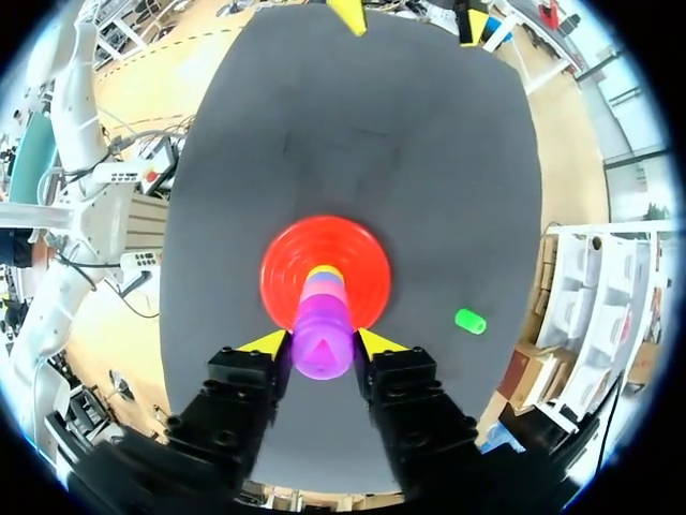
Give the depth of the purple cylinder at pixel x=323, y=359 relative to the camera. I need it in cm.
It's about 11.7 centimeters away.
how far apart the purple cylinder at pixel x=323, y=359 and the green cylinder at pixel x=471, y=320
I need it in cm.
~26.9 centimeters
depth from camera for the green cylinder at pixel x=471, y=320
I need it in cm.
That's 27.8 centimeters.
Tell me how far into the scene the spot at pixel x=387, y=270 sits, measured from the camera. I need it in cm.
28.0 centimeters or so.
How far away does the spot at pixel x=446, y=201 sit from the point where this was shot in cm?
About 29.5 centimeters from the camera.
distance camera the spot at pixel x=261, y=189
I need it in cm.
I'd estimate 29.9 centimeters.
